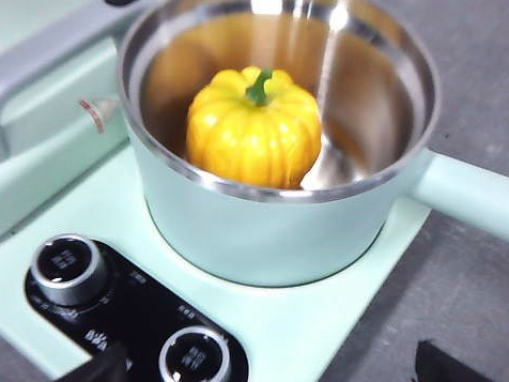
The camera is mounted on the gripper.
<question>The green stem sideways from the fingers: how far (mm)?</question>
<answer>Close to 7 millimetres to the left.</answer>
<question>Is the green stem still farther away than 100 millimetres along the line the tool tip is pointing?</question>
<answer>Yep.</answer>
